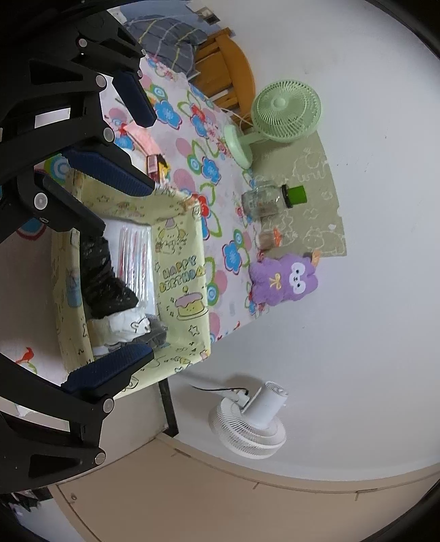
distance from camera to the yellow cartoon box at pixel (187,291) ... 252 mm
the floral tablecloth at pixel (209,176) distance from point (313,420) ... 921 mm
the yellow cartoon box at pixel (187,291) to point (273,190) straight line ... 430 mm
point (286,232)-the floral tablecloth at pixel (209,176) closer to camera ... The floral tablecloth at pixel (209,176)
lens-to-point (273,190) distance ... 535 mm
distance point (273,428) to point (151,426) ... 909 mm
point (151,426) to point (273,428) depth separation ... 504 mm
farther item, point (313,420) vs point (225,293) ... Point (313,420)
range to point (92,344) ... 189 mm
